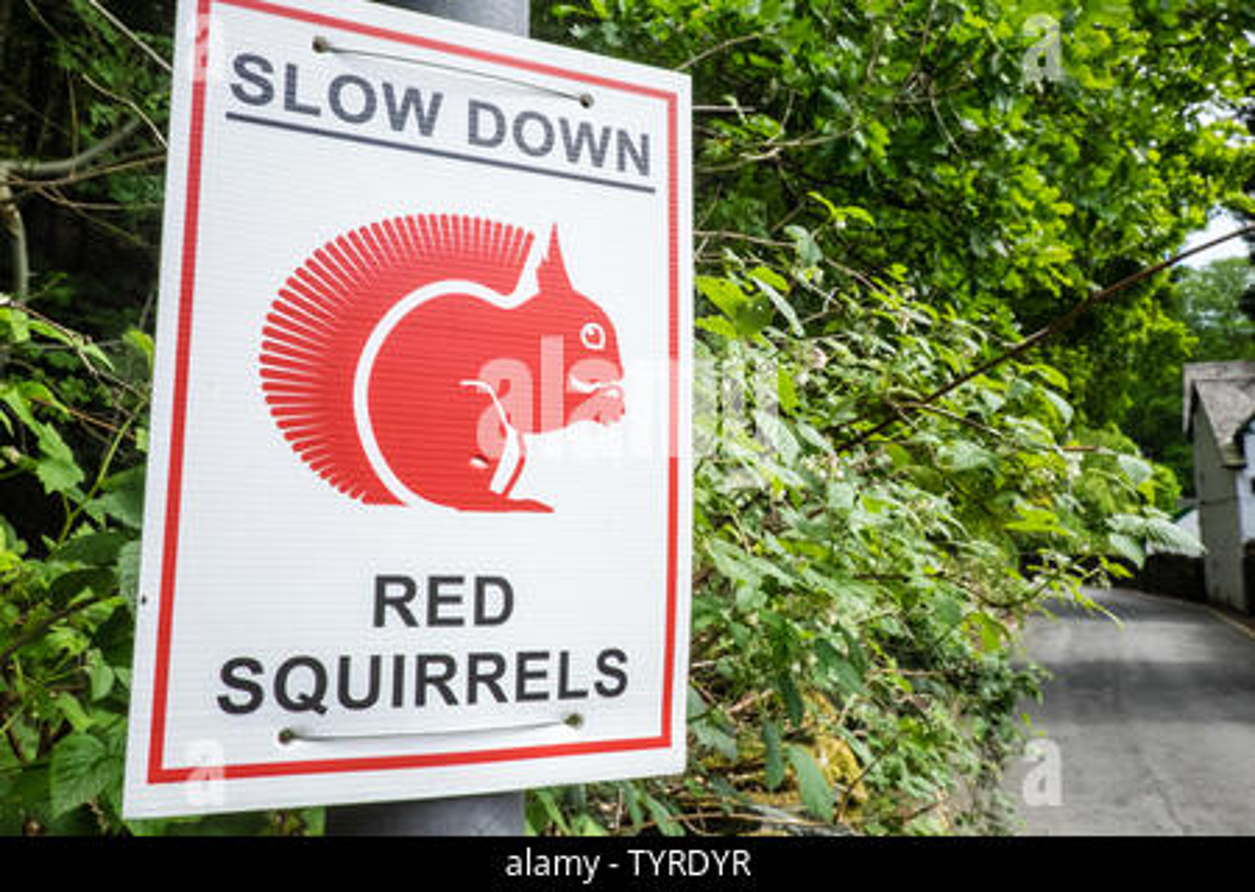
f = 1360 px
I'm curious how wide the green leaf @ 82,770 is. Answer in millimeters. ~49 millimeters
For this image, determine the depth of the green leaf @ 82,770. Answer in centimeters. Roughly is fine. ~109 centimeters
